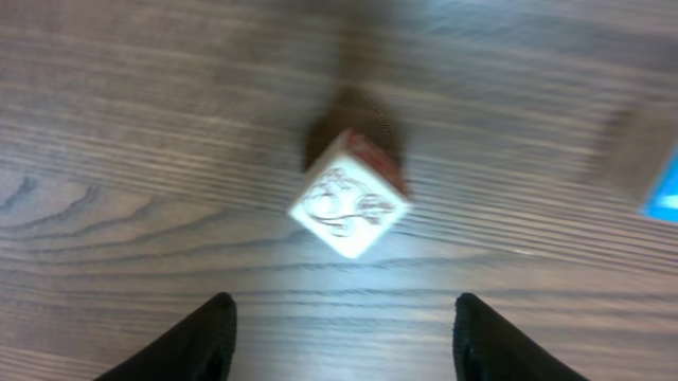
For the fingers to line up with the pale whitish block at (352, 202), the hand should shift 5 millimetres right.
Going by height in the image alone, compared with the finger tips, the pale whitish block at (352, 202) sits higher.
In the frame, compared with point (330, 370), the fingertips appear higher.
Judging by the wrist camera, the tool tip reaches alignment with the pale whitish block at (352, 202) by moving up.
